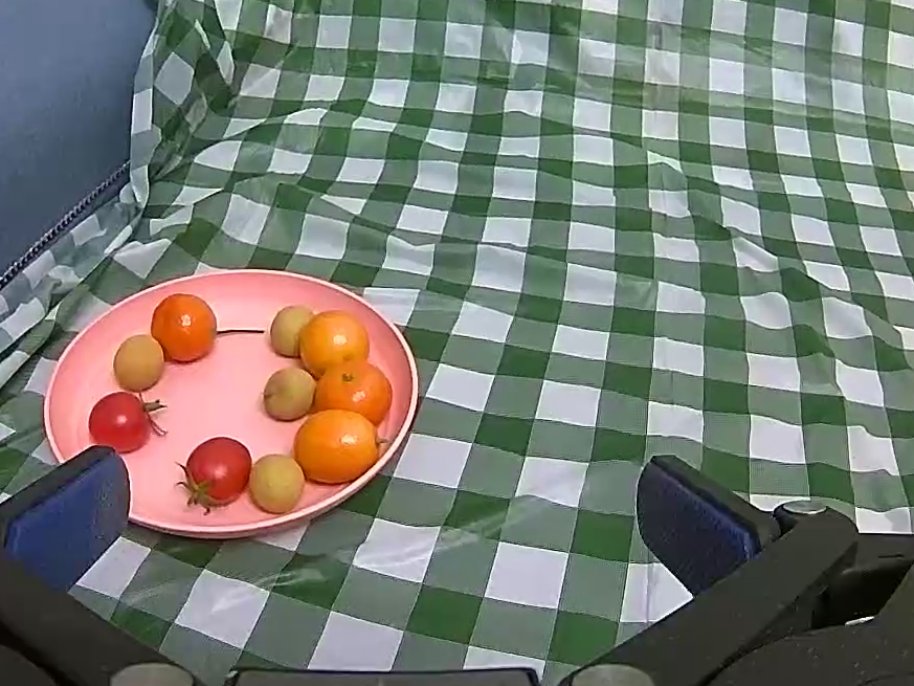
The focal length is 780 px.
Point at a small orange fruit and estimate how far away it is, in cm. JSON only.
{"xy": [331, 339], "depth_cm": 42.4}
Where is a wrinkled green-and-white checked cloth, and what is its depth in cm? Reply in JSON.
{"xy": [750, 84], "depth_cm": 64.8}
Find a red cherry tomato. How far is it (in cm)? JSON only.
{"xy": [121, 420], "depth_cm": 38.1}
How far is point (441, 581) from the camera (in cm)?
33.2
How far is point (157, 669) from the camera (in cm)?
5.9
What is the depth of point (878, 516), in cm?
33.3
